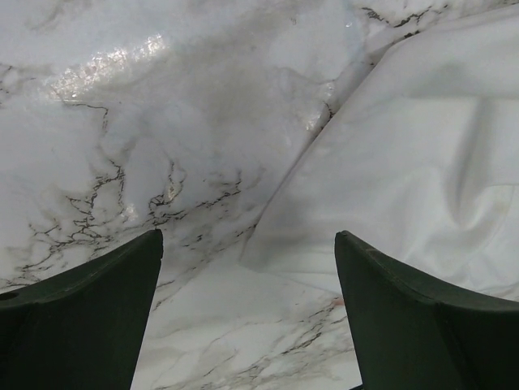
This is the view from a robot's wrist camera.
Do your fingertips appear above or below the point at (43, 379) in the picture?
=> above
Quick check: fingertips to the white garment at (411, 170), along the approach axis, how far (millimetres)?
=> about 37 mm
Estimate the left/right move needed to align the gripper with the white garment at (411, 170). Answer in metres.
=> right by 0.085 m
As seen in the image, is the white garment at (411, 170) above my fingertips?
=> yes
